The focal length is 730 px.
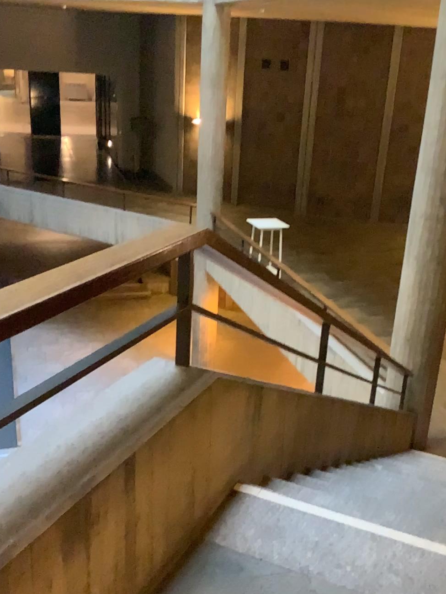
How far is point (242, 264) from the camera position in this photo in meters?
2.64

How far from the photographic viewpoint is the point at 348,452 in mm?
3779

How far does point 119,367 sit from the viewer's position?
2.25 metres

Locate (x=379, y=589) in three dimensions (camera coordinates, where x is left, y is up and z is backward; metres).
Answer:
(-0.45, -0.85, -2.05)

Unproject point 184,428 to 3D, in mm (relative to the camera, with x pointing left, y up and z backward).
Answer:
(111, -377, -2071)

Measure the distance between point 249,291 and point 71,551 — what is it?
4.85 feet

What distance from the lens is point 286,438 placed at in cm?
312

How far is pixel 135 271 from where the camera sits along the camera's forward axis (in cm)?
182

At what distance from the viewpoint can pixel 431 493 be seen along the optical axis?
3.26 metres

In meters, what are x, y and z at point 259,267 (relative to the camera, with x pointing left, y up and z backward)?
(-0.13, 0.11, -2.65)

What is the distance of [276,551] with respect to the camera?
86.6 inches

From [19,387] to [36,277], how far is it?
0.25 m

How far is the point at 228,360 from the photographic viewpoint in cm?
265

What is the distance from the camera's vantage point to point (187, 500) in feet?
7.17
